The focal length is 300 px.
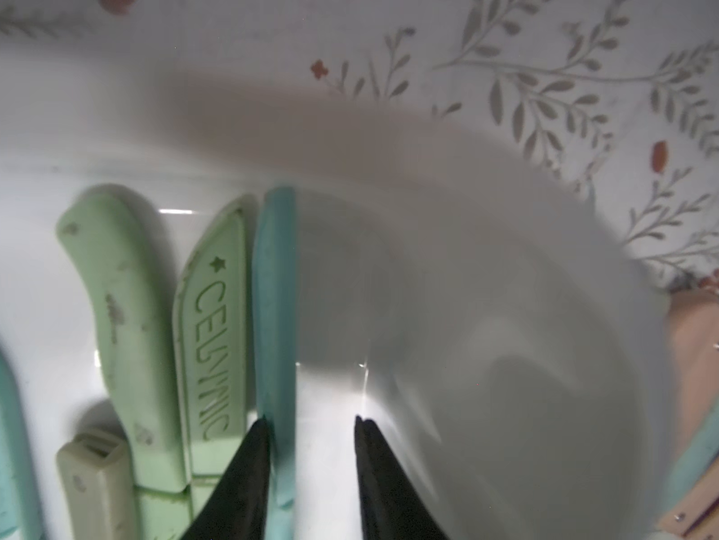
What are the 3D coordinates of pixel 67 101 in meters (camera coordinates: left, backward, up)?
(0.068, -0.061, 0.037)

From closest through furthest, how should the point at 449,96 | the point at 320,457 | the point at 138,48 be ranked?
the point at 138,48 < the point at 449,96 < the point at 320,457

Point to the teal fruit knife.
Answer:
(274, 303)

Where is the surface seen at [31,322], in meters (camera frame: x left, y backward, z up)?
(0.088, -0.070, -0.013)

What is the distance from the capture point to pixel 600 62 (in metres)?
0.097

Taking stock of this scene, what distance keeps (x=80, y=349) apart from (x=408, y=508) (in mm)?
93

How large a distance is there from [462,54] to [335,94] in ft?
0.118

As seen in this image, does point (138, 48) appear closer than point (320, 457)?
Yes

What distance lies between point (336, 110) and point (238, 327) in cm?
6.0

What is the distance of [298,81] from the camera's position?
0.075 metres

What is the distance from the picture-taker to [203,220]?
0.241 feet

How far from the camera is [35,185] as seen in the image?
6.2cm

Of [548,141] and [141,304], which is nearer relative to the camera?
[141,304]

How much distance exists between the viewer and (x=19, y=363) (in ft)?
0.237

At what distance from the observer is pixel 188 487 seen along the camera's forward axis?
0.092m

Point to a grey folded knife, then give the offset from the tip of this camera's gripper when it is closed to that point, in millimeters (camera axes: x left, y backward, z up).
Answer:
(95, 481), offset (63, 17, -8)

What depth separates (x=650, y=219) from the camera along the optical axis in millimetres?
121

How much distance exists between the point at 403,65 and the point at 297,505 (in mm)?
143

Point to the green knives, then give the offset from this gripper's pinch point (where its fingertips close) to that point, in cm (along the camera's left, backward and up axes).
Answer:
(120,303), offset (4.7, 2.7, 4.1)

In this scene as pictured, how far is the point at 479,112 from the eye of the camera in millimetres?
91
